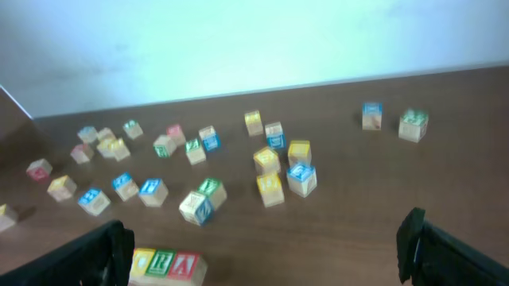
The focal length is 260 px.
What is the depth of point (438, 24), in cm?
49.3
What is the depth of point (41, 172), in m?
0.571
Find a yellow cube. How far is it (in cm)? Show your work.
Location: (267, 181)
Opposite edges: (266, 174), (275, 204)
Size in pixels = sqrt((275 - 266)**2 + (204 - 174)**2) = 31 px
Physical size ~ 4.4 cm
Depth = focal length * physical size / size in pixels = 260 * 4.4 / 31 = 36.9 cm
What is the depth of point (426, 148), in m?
0.384
